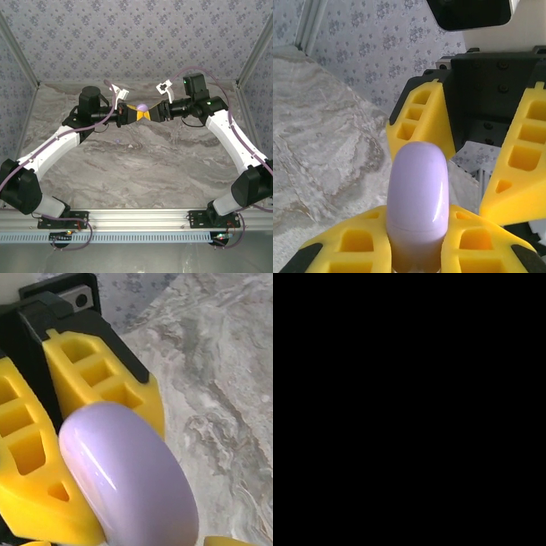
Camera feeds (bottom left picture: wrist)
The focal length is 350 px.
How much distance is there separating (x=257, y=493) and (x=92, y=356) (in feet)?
1.075

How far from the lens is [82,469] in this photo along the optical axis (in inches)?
3.40

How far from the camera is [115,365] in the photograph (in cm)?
12.0

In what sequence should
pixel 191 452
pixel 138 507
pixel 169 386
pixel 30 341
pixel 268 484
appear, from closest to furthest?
pixel 138 507 → pixel 30 341 → pixel 268 484 → pixel 191 452 → pixel 169 386

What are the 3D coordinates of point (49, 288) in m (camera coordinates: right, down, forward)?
(-0.038, -0.052, 0.151)

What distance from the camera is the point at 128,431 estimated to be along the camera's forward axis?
8.6 cm

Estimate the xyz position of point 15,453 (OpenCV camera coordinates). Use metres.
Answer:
(-0.035, 0.013, 0.100)

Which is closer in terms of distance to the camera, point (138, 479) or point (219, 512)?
point (138, 479)

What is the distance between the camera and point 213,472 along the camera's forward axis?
0.436 m

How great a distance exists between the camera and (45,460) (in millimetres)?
97

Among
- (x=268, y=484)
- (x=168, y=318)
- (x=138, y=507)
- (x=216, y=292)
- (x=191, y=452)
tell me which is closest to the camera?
(x=138, y=507)

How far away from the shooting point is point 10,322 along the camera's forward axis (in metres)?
0.131

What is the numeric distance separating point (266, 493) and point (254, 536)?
0.048m

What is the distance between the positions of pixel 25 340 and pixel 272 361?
400 mm

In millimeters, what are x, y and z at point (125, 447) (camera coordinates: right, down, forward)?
(-3, 9, 83)

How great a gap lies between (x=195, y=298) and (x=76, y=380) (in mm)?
565

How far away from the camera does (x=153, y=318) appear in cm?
68.1

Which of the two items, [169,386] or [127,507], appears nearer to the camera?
[127,507]

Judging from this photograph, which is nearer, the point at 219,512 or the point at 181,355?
the point at 219,512

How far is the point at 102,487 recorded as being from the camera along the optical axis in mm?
81

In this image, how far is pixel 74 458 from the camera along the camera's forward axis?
0.289ft

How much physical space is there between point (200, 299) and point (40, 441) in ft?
1.889

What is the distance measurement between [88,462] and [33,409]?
3.2cm
